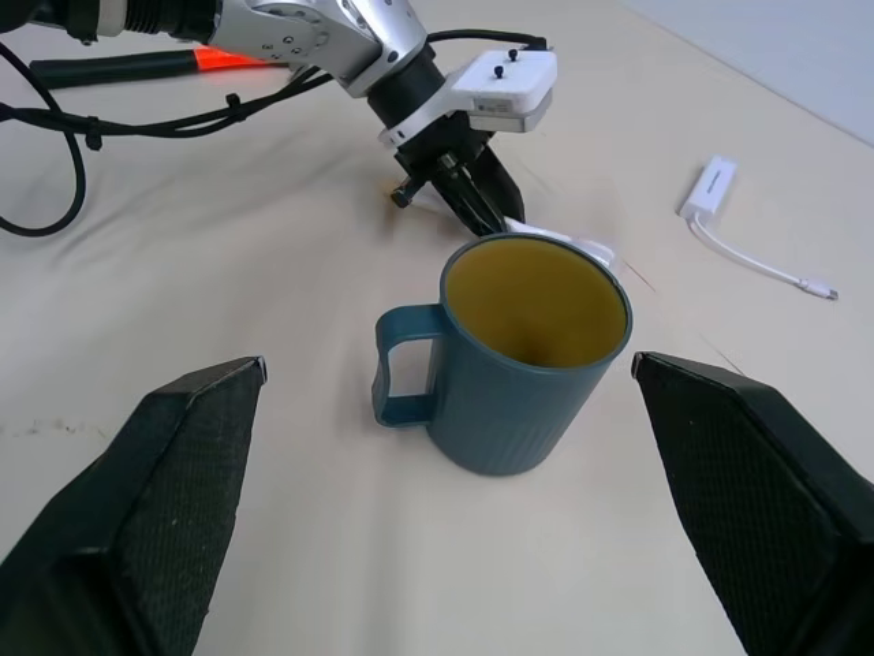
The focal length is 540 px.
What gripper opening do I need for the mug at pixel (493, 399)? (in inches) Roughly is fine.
3 inches

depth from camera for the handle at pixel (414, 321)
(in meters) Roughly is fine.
0.22 meters

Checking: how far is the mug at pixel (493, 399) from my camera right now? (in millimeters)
224 millimeters

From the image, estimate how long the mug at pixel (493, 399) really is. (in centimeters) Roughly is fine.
11 centimeters

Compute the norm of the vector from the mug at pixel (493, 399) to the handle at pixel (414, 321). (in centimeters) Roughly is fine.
5 centimeters

